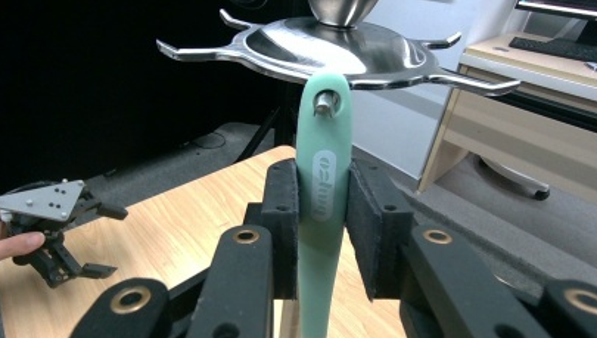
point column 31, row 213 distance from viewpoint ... 35 centimeters
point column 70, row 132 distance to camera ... 135 centimeters
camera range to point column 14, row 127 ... 120 centimeters
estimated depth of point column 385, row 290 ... 8 centimeters
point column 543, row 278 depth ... 129 centimeters
